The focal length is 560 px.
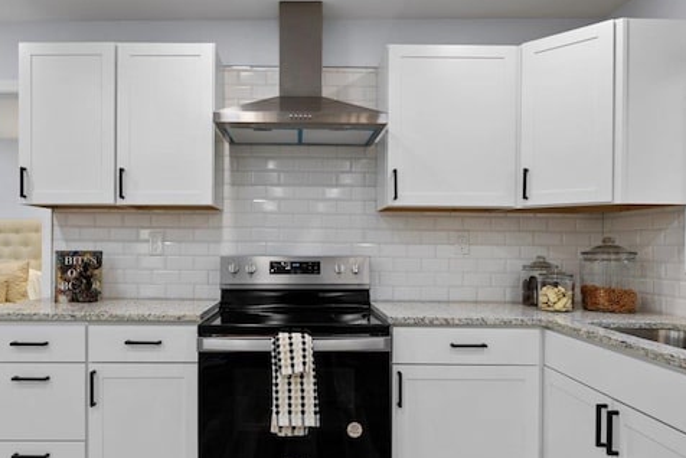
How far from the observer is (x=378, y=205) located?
2898 mm

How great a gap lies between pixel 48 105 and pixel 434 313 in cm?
198

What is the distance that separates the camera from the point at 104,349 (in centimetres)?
221

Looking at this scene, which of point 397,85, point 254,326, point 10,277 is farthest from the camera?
point 10,277

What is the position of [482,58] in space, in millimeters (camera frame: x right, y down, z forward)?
(631, -780, 2687)

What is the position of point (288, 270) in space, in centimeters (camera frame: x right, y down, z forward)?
(-27, 20, 275)

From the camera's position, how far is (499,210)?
286cm

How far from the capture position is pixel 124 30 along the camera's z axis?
2.94m

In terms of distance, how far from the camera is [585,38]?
98.3 inches

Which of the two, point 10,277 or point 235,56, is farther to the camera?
point 10,277

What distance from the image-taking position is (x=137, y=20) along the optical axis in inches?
116

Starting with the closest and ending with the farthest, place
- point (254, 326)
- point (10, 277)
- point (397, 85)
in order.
point (254, 326)
point (397, 85)
point (10, 277)

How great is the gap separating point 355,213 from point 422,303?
573 millimetres

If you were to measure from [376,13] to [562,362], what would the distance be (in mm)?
1878

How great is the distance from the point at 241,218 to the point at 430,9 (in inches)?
55.6

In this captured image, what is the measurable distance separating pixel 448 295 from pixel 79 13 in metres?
2.39

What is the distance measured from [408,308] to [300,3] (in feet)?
5.08

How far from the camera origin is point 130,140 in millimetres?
2556

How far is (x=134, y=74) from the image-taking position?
8.39 feet

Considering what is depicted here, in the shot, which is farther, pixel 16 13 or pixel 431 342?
pixel 16 13

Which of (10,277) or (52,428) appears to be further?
(10,277)

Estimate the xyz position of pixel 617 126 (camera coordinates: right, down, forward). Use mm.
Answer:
(1106, -414, 2405)

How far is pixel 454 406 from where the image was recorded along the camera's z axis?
7.58 feet
